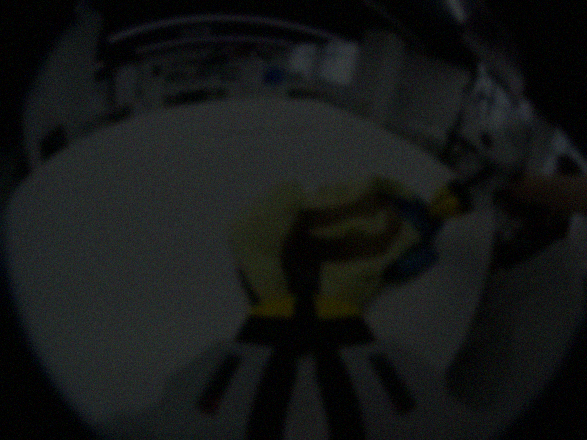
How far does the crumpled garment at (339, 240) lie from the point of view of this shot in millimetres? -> 155
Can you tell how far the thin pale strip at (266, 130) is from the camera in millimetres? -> 482
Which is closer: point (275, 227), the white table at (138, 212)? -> point (275, 227)
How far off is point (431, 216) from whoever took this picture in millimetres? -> 228
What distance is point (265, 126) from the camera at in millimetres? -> 510
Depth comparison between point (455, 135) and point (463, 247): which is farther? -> point (455, 135)
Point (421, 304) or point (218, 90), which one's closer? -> point (421, 304)
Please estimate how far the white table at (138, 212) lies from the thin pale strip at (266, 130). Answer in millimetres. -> 386
